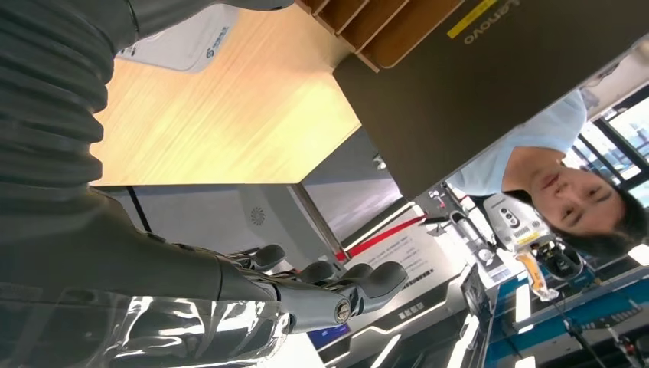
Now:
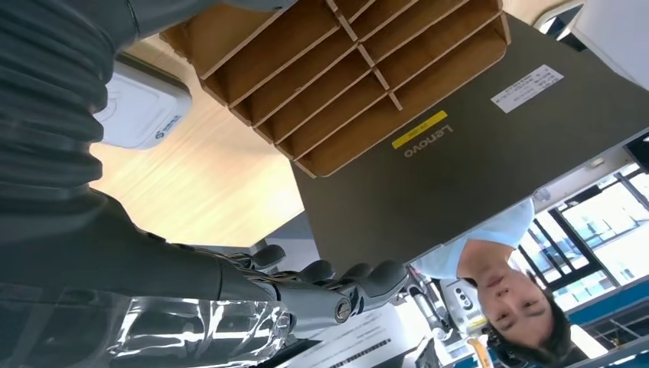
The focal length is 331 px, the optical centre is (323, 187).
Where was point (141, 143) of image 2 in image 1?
[193, 64]
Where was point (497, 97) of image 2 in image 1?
out of view
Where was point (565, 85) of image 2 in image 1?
out of view
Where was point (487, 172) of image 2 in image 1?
[568, 39]
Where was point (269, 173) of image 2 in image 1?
[311, 99]
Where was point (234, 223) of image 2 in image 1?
[282, 157]
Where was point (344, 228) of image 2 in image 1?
[406, 131]
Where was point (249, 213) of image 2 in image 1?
[296, 145]
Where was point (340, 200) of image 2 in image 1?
[397, 104]
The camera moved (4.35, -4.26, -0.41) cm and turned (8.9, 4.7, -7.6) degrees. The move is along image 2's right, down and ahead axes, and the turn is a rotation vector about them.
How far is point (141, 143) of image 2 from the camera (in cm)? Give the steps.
Same point in image 1: (193, 64)
Lens distortion: small
With the camera's turn undone = (193, 64) rotated by (-8.9, -4.7, 7.6) degrees = (182, 99)
Parallax in y = 99 - 143 = -44 px
Pixels from centre = 99 - 187 = -88 px
Depth = (focal length × move down - pixels from centre × move ahead) / parallax = (331 × (-4.26) - (-88) × (-0.41)) / (-44) = (-1410.06 - 36.08) / (-44) = -1446.14 / (-44) = 32.9 cm
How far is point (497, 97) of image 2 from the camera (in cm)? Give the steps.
Same point in image 1: out of view, so can't triangulate
Depth ≈ 37.3 cm
